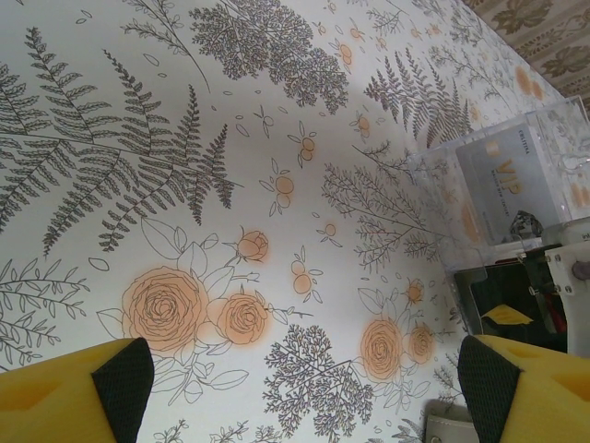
Query: dist the spot at pixel [478, 395] to the spot at pixel [469, 62]? Report lengths in mm.
Result: Approx. 411 mm
Query: Between the spot at pixel [33, 28] and the spot at pixel [25, 57], how far is it? Report lengths in mm.
Result: Approx. 16 mm
Query: Could you estimate how far the spot at pixel [492, 330] is from the camera? Report lengths in mm.
Result: Approx. 252 mm
Query: What distance is the spot at pixel [478, 395] from the camera at? Report lengths in mm.
Result: Approx. 84 mm
Query: Give me the depth of the spot at pixel [454, 182]. Report lengths in mm.
Result: Approx. 334 mm
Query: Which lies at the greater depth: the spot at pixel [469, 62] or the spot at pixel [33, 28]?
Result: The spot at pixel [469, 62]
